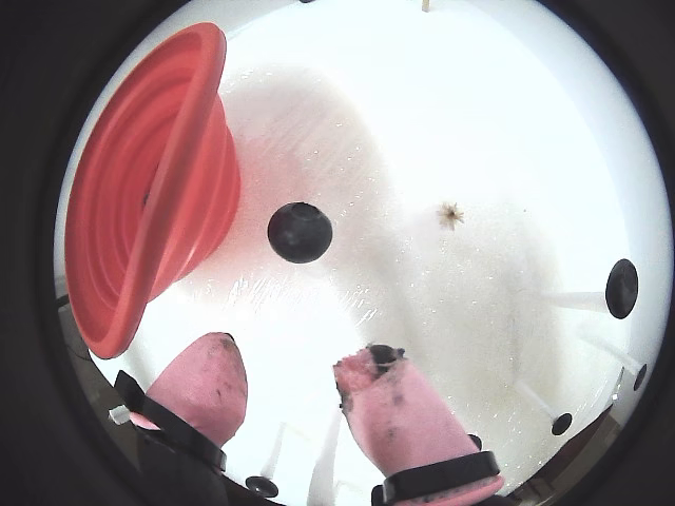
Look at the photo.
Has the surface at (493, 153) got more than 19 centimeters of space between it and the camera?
Nope.
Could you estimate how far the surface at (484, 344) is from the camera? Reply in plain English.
15.8 centimeters from the camera.
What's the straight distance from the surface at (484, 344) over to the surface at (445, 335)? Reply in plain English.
Estimated: 1.7 centimeters.
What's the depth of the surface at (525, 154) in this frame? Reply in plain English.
Looks like 15.5 centimeters.
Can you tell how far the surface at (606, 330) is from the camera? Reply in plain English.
Roughly 15.5 centimeters.
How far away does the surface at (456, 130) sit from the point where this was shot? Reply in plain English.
Its depth is about 15.4 centimeters.
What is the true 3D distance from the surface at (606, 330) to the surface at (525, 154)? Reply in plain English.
Estimated: 8.2 centimeters.
